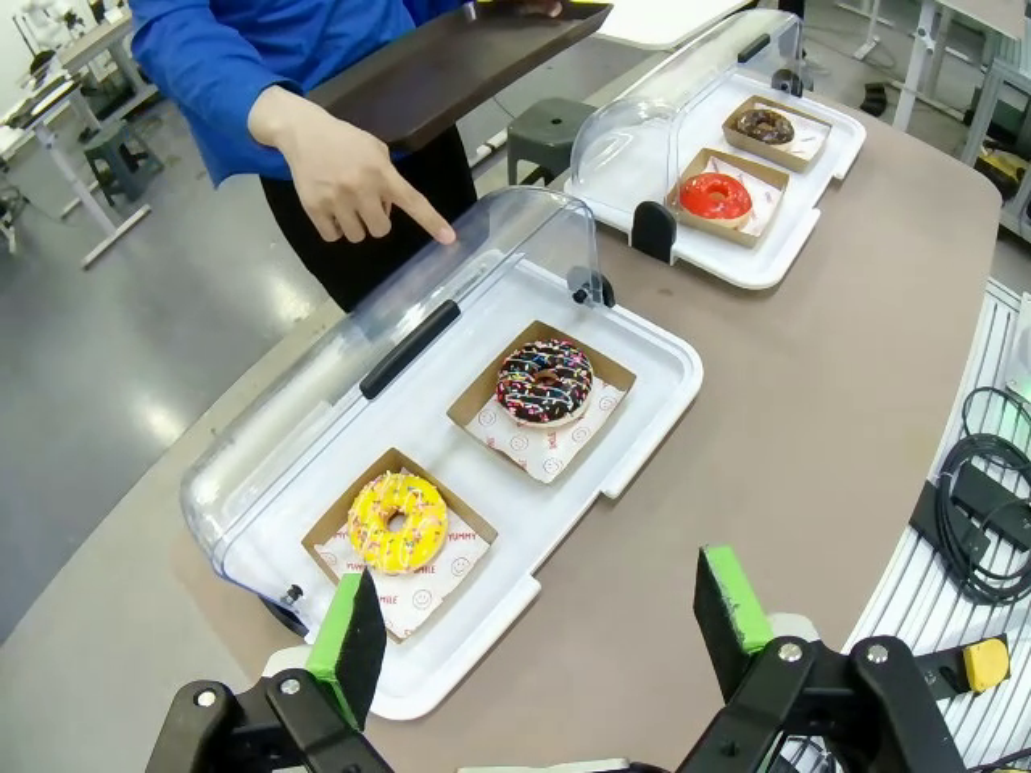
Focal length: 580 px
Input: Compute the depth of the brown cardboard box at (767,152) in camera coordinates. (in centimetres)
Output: 72.3 centimetres
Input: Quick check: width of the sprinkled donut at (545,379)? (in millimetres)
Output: 90 millimetres
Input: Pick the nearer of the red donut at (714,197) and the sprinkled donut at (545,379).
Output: The sprinkled donut
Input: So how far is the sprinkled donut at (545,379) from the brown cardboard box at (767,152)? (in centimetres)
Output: 49.2 centimetres
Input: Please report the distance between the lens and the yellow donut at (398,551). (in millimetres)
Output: 495 millimetres
